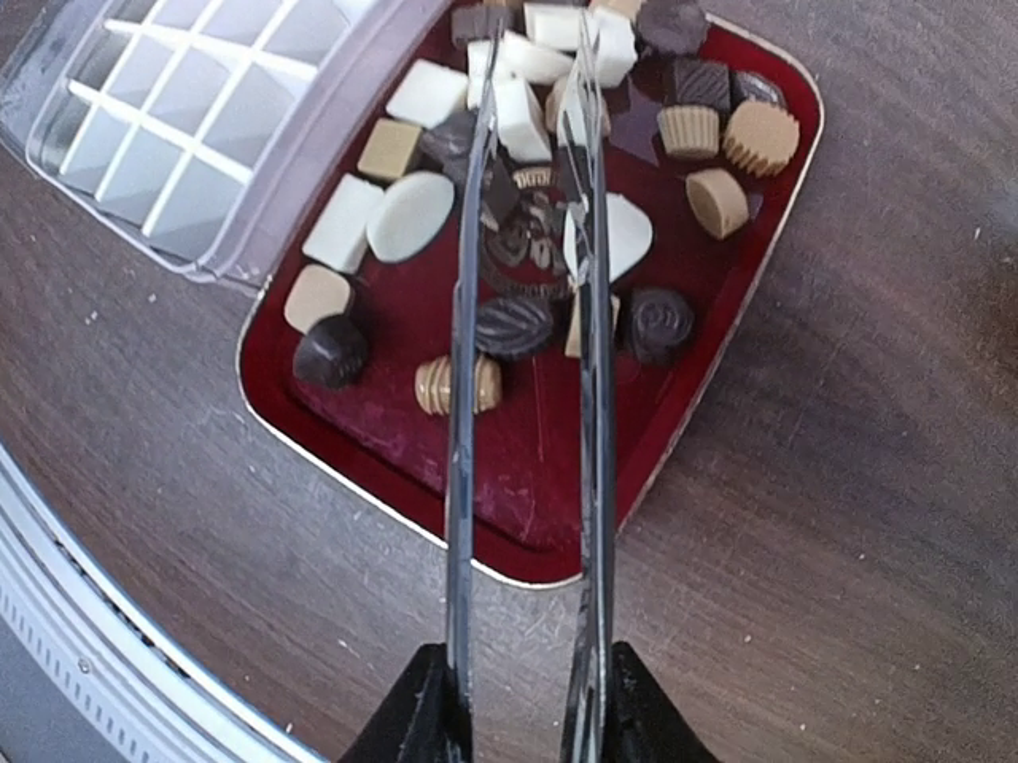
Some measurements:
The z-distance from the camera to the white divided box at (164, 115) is 19 centimeters.
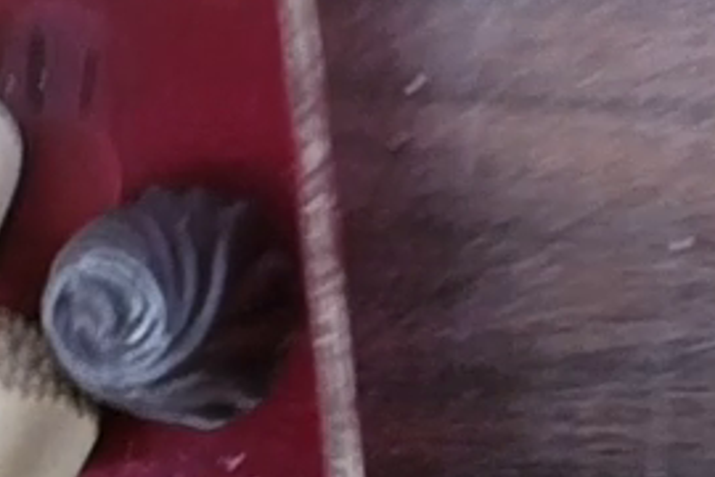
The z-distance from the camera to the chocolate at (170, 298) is 9 centimeters.
